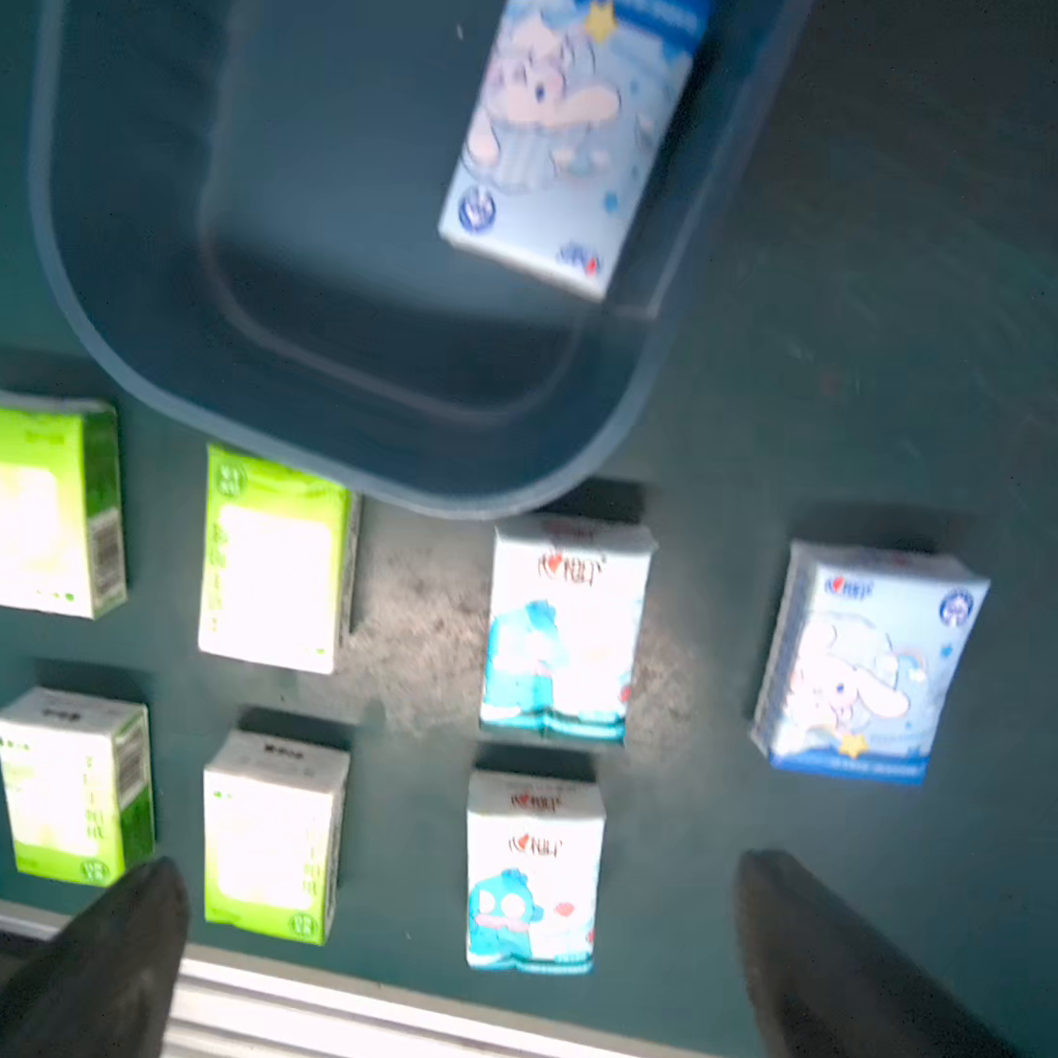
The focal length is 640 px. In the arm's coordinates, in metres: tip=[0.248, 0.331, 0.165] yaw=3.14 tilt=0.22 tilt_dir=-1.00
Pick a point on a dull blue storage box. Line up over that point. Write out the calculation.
Dull blue storage box: pixel (252, 130)
Where the gripper would land: (498, 591)
Offset right in the picture ≈ -0.083 m
Offset up in the picture ≈ 0.136 m
Picture right, in the arm's axes = (cos(yaw), sin(yaw)) = (cos(3.14), sin(3.14)) = (-1.000, 0.002)
Picture up, in the arm's axes = (-sin(yaw), cos(yaw)) = (-0.002, -1.000)
Move = offset right × picture right + offset up × picture up = -0.083 × (-1.000, 0.002) + 0.136 × (-0.002, -1.000) = (0.083, -0.136) m
Target = tip + move = (0.248, 0.331) + (0.083, -0.136) = (0.331, 0.195) m
Length of the move = √(0.083² + (-0.136)²) = 0.159 m
Lined up before moving (within 0.02 m)? 0.159 ≥ 0.02, so no
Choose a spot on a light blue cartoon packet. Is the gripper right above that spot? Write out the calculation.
Light blue cartoon packet: pixel (878, 613)
Where the gripper would land: (498, 591)
Offset right in the picture ≈ 0.123 m
Offset up in the picture ≈ -0.004 m
Picture right, in the arm's axes = (cos(yaw), sin(yaw)) = (cos(3.14), sin(3.14)) = (-1.000, 0.002)
Picture up, in the arm's axes = (-sin(yaw), cos(yaw)) = (-0.002, -1.000)
Move = offset right × picture right + offset up × picture up = 0.123 × (-1.000, 0.002) + (-0.004) × (-0.002, -1.000) = (-0.123, 0.004) m
Target = tip + move = (0.248, 0.331) + (-0.123, 0.004) = (0.125, 0.335) m
Length of the move = √((-0.123)² + 0.004²) = 0.123 m
Lined up (within 0.02 m)? 0.123 ≥ 0.02, so no
